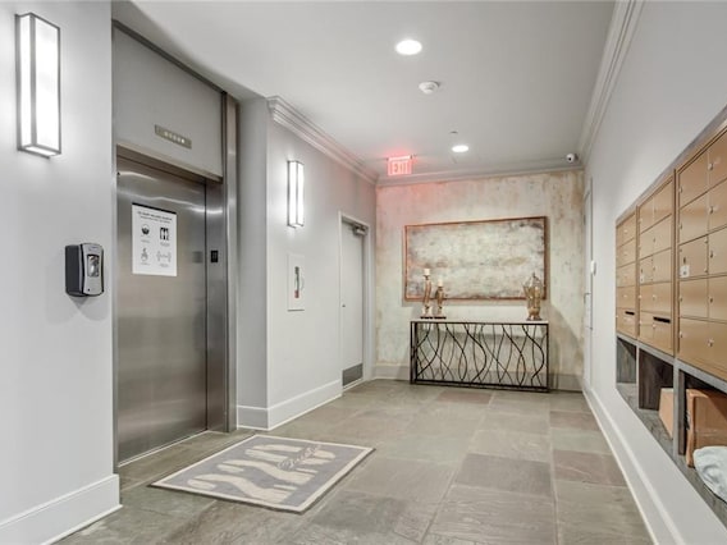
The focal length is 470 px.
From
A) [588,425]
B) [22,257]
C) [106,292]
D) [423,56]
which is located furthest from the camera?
[588,425]

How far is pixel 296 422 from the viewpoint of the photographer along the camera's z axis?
404 cm

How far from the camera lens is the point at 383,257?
6346mm

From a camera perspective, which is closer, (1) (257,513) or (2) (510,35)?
(1) (257,513)

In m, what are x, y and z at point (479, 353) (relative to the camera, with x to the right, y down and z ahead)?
(1.44, 1.01, 5.80)

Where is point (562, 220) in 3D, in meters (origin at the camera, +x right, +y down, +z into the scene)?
(2.37, -0.62, 5.54)

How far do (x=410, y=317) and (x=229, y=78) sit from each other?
146 inches

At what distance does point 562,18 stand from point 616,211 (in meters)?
1.28

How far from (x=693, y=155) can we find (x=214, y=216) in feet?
10.7

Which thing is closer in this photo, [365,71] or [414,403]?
[365,71]

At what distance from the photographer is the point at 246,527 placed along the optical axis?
2.24 metres

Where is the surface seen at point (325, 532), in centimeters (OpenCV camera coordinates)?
(-17, 121, 218)

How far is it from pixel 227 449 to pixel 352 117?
9.61 feet

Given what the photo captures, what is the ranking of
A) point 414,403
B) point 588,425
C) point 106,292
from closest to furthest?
point 106,292, point 588,425, point 414,403

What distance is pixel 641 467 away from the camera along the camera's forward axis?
238 cm

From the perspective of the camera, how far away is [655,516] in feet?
6.70

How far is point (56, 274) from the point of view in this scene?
2.21m

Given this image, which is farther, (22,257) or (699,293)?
(22,257)

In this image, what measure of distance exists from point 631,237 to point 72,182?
9.34 ft

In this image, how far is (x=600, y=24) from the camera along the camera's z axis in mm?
2720

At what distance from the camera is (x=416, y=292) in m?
6.14

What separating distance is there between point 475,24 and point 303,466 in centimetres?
290

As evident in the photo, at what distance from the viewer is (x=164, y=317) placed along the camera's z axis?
341cm
